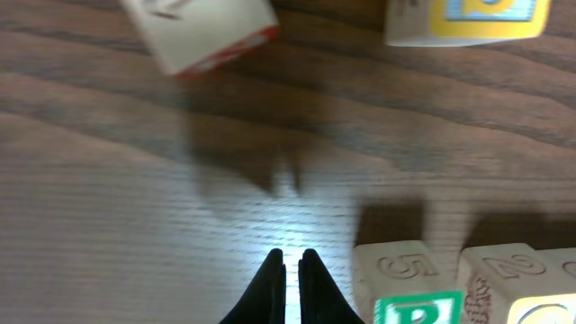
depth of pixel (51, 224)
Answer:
11.4 centimeters.
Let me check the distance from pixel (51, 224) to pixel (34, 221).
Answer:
0.6 centimeters.
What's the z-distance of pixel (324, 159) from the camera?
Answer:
11.1 centimeters.
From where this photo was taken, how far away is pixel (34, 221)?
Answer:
11.3 centimeters.
